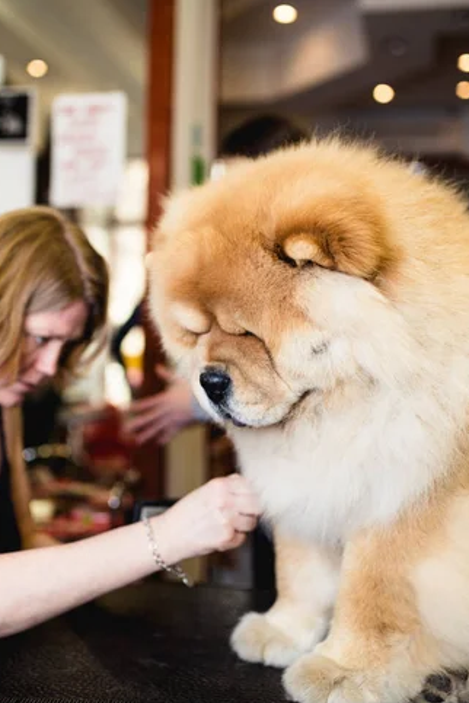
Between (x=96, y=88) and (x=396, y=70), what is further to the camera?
(x=396, y=70)

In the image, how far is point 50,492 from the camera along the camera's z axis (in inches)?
105

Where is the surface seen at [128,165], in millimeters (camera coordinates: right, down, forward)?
(-304, -536, 2426)

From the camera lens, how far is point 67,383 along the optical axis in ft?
5.31

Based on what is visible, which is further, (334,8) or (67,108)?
(334,8)

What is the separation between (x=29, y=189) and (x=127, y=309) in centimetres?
49

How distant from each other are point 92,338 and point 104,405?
2034 mm

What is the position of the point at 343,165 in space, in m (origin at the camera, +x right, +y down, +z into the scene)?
(0.13, -0.22, 0.98)

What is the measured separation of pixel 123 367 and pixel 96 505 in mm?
508

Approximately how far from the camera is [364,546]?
953 millimetres

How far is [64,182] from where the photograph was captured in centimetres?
248

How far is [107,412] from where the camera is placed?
3.40 meters

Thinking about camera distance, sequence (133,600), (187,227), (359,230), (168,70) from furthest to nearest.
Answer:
(168,70)
(133,600)
(187,227)
(359,230)

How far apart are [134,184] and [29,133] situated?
1.20 ft

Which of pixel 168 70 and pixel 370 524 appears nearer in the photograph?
pixel 370 524

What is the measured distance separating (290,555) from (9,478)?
609 millimetres

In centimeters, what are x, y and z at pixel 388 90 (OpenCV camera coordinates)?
(108, -183, 589)

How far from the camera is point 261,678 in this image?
1.03 m

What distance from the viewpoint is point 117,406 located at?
3484 millimetres

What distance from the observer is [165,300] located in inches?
40.8

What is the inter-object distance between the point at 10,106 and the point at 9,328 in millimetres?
1464

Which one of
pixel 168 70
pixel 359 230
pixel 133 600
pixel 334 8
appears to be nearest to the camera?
pixel 359 230

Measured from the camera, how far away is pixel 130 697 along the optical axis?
0.96 m
